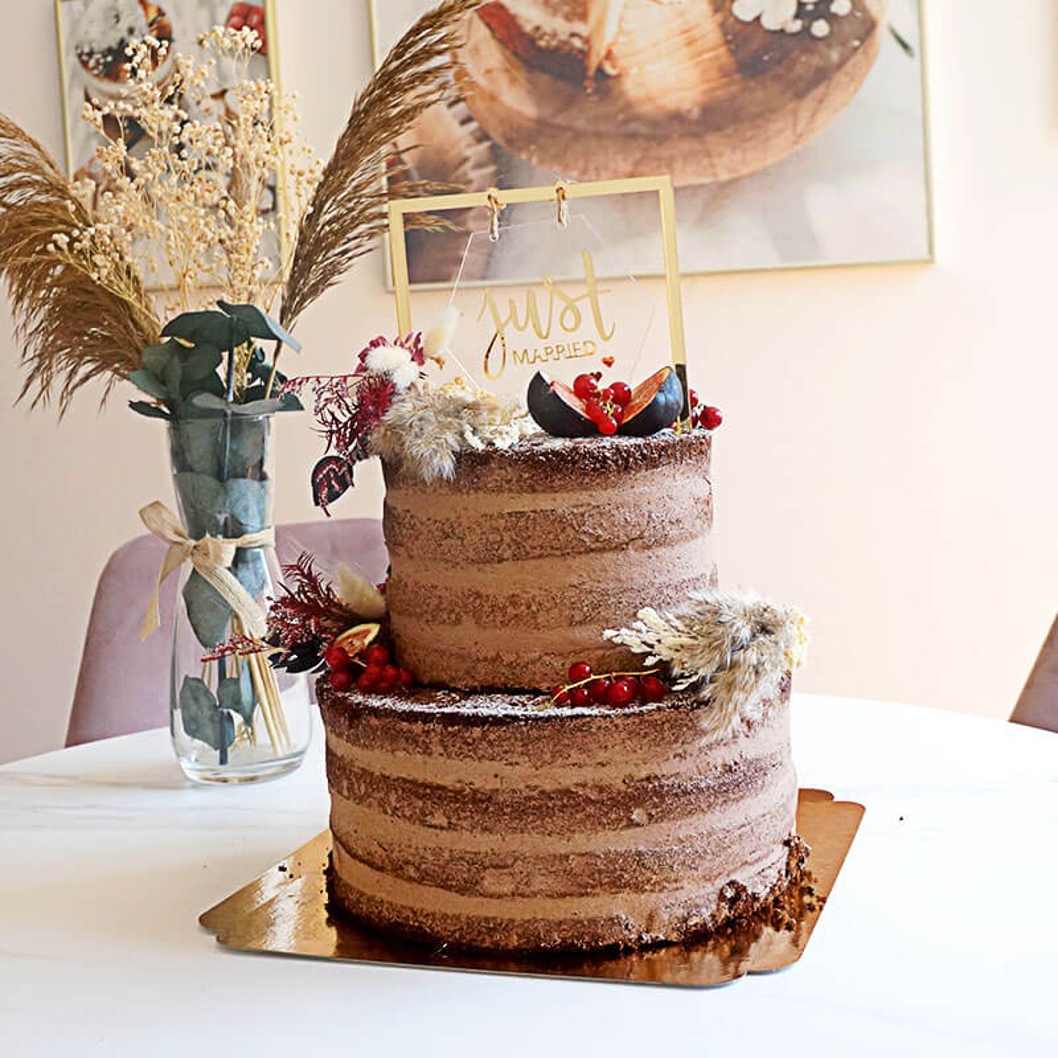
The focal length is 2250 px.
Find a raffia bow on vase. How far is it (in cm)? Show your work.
Position in the image: (205, 566)
Opposite edges: (140, 519), (266, 618)
Size in the image = √((266 − 140)² + (618 − 519)²) = 160 px
True size ≈ 9.3 cm
Depth = focal length × true size ÷ size in the image = 2250 × 9.3 ÷ 160 = 130.8 cm
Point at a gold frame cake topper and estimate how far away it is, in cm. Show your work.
Position in the image: (561, 200)
Opposite edges: (389, 224), (677, 250)
Size in the image = √((677 − 389)² + (250 − 224)²) = 289 px
True size ≈ 15.0 cm
Depth = focal length × true size ÷ size in the image = 2250 × 15.0 ÷ 289 = 116.8 cm
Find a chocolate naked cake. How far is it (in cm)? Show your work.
Position in the image: (553, 733)
Opposite edges: (557, 384), (561, 947)
Size in the image = √((561 − 557)² + (947 − 384)²) = 563 px
True size ≈ 26.8 cm
Depth = focal length × true size ÷ size in the image = 2250 × 26.8 ÷ 563 = 107.1 cm
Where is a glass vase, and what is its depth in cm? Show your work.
Position in the image: (209, 631)
Opposite edges: (220, 419), (238, 782)
Size in the image = √((238 − 220)² + (782 − 419)²) = 363 px
True size ≈ 21.2 cm
Depth = focal length × true size ÷ size in the image = 2250 × 21.2 ÷ 363 = 131.4 cm
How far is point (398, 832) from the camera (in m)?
1.072
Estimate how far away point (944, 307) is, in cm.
187.9
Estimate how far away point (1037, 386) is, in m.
1.872
